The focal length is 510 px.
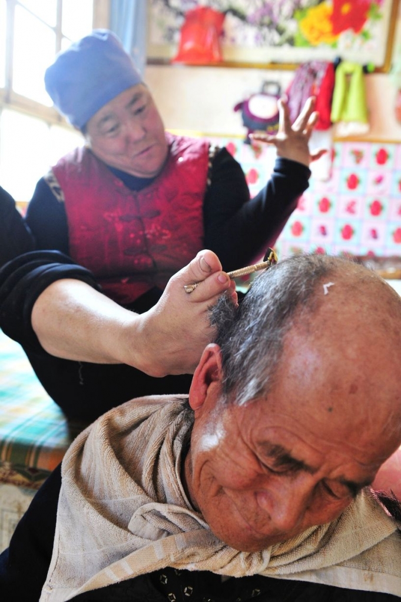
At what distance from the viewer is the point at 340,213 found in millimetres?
4129

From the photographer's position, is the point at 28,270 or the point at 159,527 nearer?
the point at 159,527

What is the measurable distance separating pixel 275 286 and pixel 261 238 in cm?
60

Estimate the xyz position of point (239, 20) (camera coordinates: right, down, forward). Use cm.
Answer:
(31, -223, 405)

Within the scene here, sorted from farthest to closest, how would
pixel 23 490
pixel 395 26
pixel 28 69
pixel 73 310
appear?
1. pixel 395 26
2. pixel 28 69
3. pixel 23 490
4. pixel 73 310

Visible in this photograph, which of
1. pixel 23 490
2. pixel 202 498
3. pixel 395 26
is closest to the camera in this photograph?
pixel 202 498

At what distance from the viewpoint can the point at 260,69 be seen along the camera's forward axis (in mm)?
4082

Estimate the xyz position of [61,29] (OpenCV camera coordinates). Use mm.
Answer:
(-933, -1825, 3426)

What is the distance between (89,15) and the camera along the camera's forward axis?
3857mm

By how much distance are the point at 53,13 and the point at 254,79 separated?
159 centimetres

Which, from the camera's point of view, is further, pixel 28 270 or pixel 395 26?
pixel 395 26

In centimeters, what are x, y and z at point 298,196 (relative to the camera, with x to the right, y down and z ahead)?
(24, -26, 127)

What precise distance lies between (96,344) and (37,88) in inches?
105

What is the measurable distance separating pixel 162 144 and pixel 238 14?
3.22 meters

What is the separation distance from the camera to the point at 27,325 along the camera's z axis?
112cm

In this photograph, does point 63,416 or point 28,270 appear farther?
point 63,416

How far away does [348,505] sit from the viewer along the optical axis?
2.59 feet

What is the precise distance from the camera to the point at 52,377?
1.28 meters

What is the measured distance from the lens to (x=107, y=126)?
57.2 inches

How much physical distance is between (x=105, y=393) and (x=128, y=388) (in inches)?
2.5

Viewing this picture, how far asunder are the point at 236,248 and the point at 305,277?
0.59m

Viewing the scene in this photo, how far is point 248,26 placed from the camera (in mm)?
4043

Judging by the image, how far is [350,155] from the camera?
13.3 feet
